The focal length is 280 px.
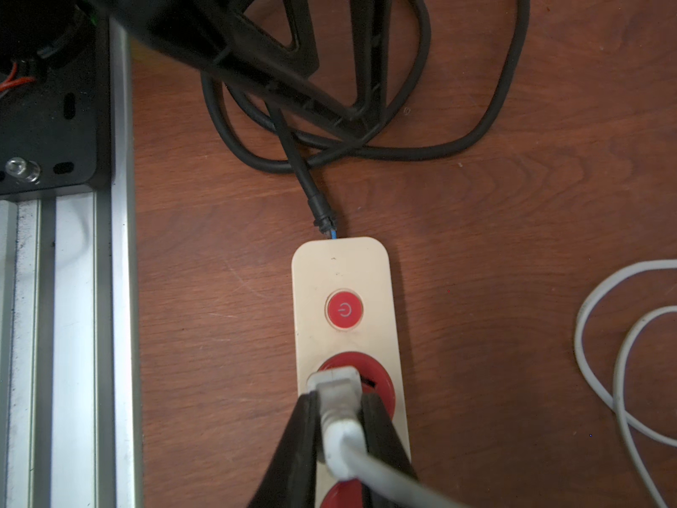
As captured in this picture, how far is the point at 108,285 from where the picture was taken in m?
0.154

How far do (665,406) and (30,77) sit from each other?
1.252ft

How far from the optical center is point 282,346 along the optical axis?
0.493 ft

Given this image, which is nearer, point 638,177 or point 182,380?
point 182,380

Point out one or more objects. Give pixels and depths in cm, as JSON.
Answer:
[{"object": "long cream power strip", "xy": [342, 267], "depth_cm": 12.7}]

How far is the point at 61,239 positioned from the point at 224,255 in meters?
0.088

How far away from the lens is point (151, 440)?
0.143 metres

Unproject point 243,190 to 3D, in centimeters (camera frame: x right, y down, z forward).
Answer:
(-5.4, -3.4, 16.2)

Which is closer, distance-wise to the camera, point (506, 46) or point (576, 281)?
point (576, 281)

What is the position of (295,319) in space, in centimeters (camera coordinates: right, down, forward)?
(-1.9, 2.7, 12.5)

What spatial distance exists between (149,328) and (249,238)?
66 mm

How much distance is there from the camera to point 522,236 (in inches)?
6.39

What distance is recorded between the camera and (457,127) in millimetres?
171

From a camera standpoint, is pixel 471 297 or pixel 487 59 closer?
pixel 471 297

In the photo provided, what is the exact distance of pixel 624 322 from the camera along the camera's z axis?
0.515ft

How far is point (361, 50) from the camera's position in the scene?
0.300ft

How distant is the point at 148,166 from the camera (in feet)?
0.535

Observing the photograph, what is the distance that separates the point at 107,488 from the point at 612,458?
252 mm
